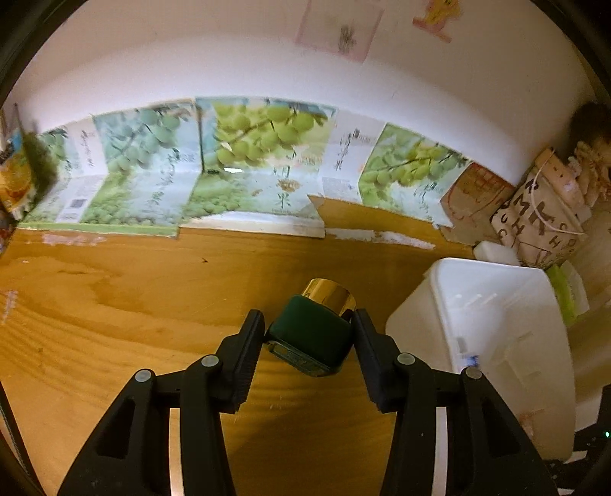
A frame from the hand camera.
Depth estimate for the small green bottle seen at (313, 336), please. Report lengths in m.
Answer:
0.096
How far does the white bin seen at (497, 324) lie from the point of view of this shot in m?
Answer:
0.225
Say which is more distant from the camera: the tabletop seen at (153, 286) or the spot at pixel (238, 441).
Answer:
tabletop seen at (153, 286)
